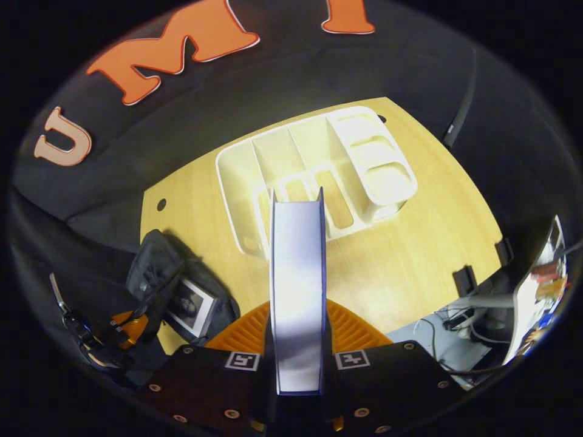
Going straight from the book at (297,273) to the surface at (217,323) covers 43 cm.
As the crow flies, the surface at (318,229) to the surface at (208,158) is 63 cm.
The picture puts the surface at (281,101) at a depth of 46 cm.
The book at (297,273) sits 12 cm from the camera.
From the lens, the surface at (217,323) is about 41 cm away.
In this image, the depth of the surface at (226,93) is roughly 37 cm.
